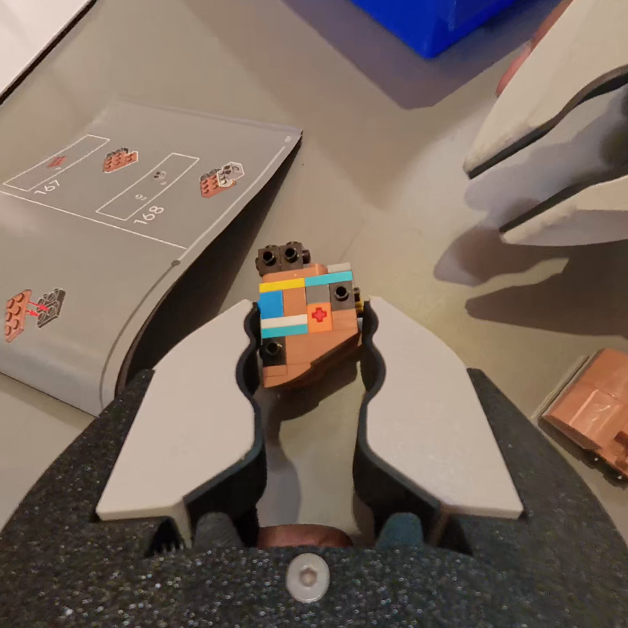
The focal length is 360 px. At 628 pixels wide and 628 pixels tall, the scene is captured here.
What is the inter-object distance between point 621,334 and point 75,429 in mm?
218

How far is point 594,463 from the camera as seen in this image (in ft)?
0.405

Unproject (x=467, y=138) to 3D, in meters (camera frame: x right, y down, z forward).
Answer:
(0.074, -0.083, 0.179)

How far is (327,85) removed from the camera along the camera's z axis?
0.205 m

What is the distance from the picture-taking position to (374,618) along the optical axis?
0.145 feet

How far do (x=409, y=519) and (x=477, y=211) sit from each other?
144 millimetres

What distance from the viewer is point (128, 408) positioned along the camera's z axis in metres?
0.081

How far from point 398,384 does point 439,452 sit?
0.020 meters

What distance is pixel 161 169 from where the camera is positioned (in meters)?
0.184

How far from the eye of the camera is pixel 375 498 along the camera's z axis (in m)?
0.072

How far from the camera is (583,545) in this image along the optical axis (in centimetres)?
5.6

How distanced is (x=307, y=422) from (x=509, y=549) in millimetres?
95

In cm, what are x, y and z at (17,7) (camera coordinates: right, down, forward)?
(-21.6, -22.2, 27.4)

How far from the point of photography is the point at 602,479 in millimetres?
122

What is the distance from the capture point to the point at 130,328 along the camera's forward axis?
124 mm

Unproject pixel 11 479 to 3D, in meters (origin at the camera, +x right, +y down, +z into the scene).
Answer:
(-0.124, 0.068, 0.145)
